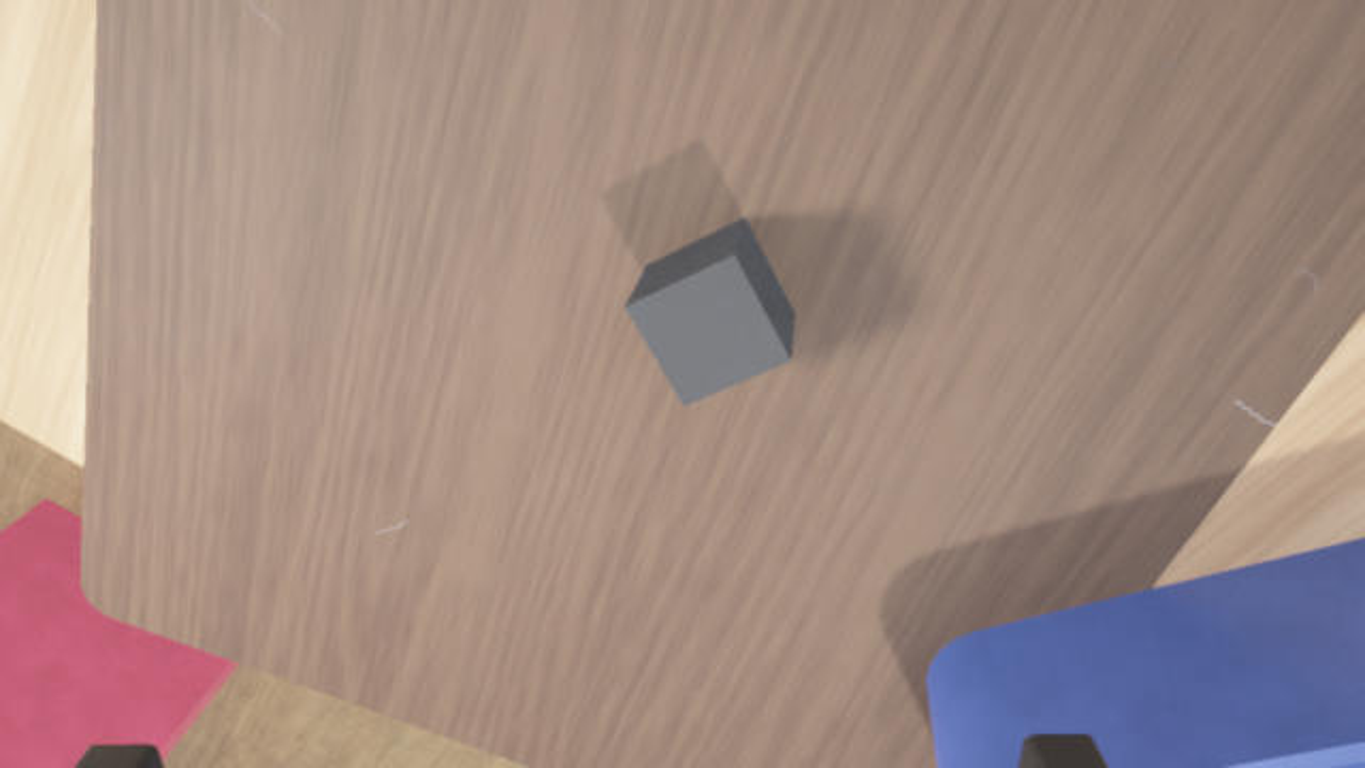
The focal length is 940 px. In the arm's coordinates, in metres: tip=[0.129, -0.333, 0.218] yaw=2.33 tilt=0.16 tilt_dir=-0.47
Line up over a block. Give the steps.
Block: at (713, 314)
Where the gripper would land: (714, 327)
Gap right in the picture ≈ -0.001 m
Gap up in the picture ≈ 0.004 m
Picture right, in the arm's axes = (cos(yaw), sin(yaw)) = (cos(2.33), sin(2.33)) = (-0.688, 0.725)
Picture up, in the arm's axes = (-sin(yaw), cos(yaw)) = (-0.725, -0.688)
Move = gap right × picture right + gap up × picture up = -0.001 × (-0.688, 0.725) + 0.004 × (-0.725, -0.688) = (-0.002, -0.003) m
New position = tip + move = (0.129, -0.333) + (-0.002, -0.003) = (0.127, -0.336) m
Distance to move = √((-0.002)² + (-0.003)²) = 0.004 m
Lined up to begin with (within 0.02 m)? 0.004 < 0.02, so yes
